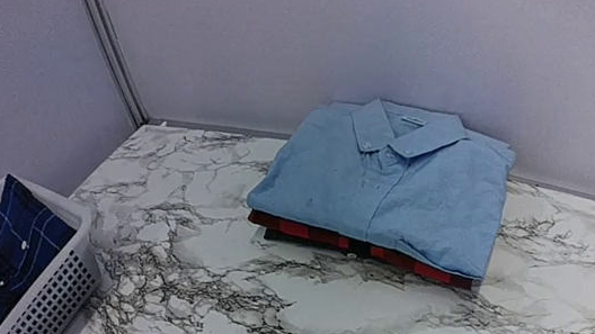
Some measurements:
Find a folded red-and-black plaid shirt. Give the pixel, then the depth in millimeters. [316, 233], 429mm
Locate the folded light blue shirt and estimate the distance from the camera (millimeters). [388, 183], 412mm
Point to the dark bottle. Dark bottle not visible.
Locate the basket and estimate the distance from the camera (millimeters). [44, 308], 367mm
